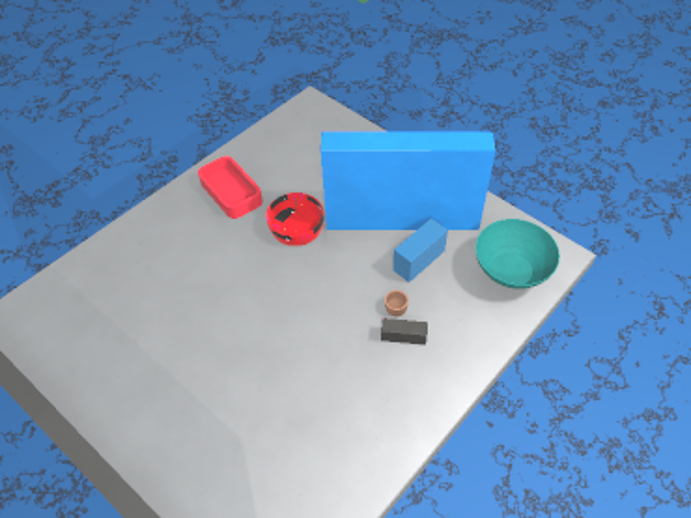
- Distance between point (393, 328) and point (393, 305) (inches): 2 inches
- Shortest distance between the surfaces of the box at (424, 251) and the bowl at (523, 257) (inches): 2 inches
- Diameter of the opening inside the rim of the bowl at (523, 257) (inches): 5 inches
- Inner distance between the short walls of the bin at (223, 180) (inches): 4 inches
